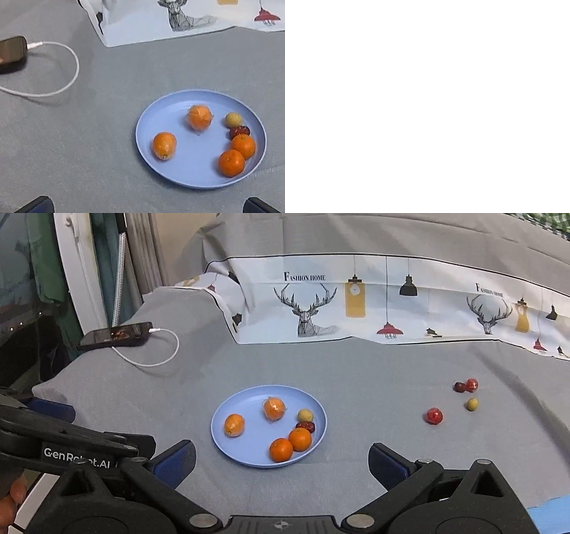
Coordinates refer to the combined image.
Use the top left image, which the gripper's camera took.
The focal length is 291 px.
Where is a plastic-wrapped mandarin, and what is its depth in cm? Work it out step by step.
Pixel: (199, 116)
Edges: (193, 129), (205, 105)
Size in pixels = sqrt((205 - 193)**2 + (129 - 105)**2) = 27 px
Real size ~ 4.1 cm
Distance from the camera = focal length * real size / size in pixels = 291 * 4.1 / 27 = 44.2 cm
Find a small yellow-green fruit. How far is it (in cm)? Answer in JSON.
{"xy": [233, 119], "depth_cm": 44.3}
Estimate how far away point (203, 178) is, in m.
0.39
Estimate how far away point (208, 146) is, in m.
0.43
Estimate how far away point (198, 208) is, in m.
0.36
